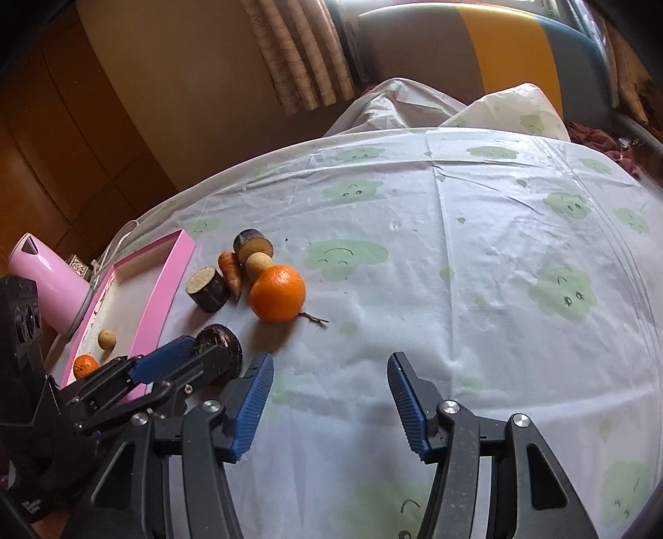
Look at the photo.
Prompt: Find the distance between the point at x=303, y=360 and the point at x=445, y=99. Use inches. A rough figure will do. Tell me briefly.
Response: The actual distance between the point at x=303, y=360 and the point at x=445, y=99 is close to 28in.

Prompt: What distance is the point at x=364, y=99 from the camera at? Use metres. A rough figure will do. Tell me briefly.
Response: From the viewpoint of this photo, the point at x=364, y=99 is 0.54m away.

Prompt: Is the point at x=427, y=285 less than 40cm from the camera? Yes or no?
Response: yes

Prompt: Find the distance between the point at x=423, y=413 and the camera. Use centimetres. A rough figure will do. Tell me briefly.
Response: In this image, the depth of the point at x=423, y=413 is roughly 7cm.

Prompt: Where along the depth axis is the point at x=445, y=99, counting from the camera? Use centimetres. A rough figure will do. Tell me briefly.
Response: From where the picture was taken, the point at x=445, y=99 is about 47cm away.

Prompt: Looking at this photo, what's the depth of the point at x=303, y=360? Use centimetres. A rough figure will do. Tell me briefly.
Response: The point at x=303, y=360 has a depth from the camera of 16cm.

